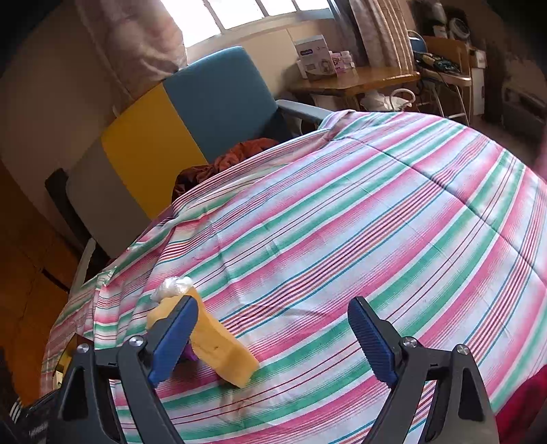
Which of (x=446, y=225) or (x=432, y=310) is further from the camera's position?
(x=446, y=225)

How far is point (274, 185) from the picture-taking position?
365 millimetres

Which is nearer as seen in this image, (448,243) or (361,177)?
(448,243)

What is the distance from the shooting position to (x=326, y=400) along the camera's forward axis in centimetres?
14.0

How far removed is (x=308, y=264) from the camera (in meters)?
0.243

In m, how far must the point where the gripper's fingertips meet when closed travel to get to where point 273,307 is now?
0.102

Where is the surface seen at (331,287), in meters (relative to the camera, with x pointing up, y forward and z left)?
(-0.052, 0.214, -0.063)

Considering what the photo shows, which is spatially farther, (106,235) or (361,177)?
(106,235)

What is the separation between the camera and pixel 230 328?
0.226m

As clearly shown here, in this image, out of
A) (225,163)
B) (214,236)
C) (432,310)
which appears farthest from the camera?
(225,163)

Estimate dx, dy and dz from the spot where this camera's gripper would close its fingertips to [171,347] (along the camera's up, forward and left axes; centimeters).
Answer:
(-1.1, -5.4, 4.5)

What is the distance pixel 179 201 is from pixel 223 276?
0.204m

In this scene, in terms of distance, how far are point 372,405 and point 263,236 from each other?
0.250 metres

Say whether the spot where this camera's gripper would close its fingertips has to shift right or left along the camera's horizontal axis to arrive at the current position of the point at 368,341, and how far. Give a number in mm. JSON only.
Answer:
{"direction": "right", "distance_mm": 45}

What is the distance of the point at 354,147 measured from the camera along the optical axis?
35.8 centimetres

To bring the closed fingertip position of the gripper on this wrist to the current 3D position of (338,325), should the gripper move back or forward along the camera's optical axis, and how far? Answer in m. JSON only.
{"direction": "forward", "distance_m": 0.055}

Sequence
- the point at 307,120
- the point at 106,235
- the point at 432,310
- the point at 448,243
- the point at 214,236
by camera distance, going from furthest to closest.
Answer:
the point at 106,235 > the point at 307,120 > the point at 214,236 > the point at 448,243 > the point at 432,310

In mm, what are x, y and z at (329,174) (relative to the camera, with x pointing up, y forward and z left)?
(107, 331, -95)

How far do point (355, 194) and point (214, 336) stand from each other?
0.255 metres

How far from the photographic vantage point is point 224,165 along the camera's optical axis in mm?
504

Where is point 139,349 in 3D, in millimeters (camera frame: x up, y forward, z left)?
(-44, 62, 52)

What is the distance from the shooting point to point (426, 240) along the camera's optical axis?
0.636ft

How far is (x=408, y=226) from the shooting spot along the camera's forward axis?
216 mm

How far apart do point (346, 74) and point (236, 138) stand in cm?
65.6

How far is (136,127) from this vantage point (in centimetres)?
65.1

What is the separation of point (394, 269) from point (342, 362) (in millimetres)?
108

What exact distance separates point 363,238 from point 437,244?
93mm
